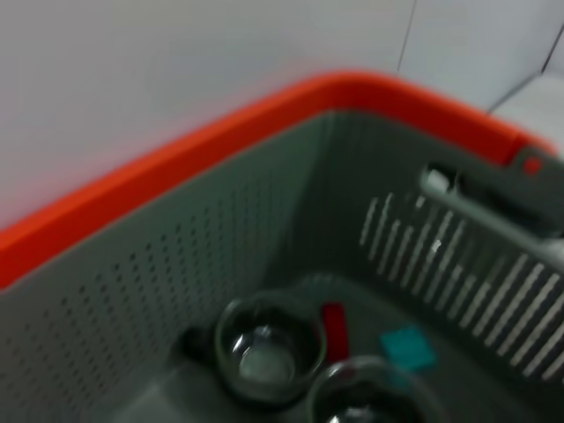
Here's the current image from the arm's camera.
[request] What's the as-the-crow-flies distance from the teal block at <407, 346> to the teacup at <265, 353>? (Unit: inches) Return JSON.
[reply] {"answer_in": 4.1}
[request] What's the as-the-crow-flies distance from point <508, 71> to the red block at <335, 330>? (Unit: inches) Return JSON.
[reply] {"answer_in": 15.0}
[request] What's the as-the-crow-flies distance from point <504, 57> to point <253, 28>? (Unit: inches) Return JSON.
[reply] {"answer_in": 15.5}
